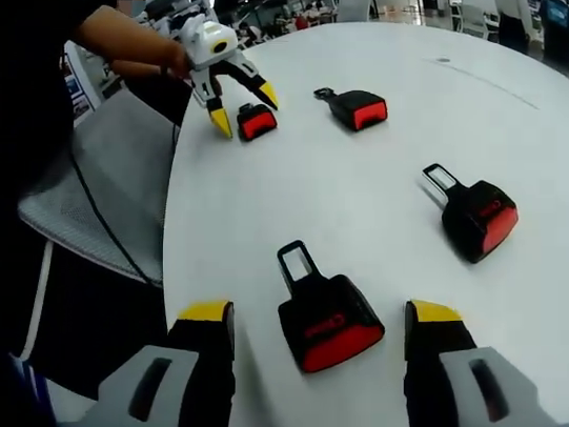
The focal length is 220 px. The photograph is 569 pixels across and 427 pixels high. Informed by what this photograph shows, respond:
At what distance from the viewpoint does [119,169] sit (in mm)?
280

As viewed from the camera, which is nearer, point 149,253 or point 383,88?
point 149,253

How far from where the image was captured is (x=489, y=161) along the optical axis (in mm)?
153

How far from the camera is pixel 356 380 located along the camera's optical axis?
0.334 ft

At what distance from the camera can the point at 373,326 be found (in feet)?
0.32

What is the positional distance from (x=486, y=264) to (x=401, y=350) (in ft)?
0.29

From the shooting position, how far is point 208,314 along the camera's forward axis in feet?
0.30

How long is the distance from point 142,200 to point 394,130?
0.37 meters

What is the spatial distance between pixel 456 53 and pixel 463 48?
0.414 feet

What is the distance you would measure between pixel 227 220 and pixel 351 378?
182mm

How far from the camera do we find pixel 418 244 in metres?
0.14

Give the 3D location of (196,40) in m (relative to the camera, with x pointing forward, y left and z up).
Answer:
(0.229, 0.136, 0.244)

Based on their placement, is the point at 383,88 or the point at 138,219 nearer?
the point at 138,219

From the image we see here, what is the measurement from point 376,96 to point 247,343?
291 mm

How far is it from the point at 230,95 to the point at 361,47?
0.44 meters

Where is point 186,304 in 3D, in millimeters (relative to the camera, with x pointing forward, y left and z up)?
(178, 91, -82)

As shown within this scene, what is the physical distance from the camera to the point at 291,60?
62.0 centimetres

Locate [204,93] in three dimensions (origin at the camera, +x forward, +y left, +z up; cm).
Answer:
(29.1, 12.8, 18.2)

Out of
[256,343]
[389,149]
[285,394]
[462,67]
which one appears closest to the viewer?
[285,394]

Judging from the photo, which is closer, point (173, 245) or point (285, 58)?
point (173, 245)

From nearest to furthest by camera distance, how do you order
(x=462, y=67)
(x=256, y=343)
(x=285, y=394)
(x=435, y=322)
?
(x=435, y=322), (x=285, y=394), (x=256, y=343), (x=462, y=67)

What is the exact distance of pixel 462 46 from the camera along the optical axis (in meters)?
0.43

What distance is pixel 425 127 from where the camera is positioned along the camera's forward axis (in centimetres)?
21.5
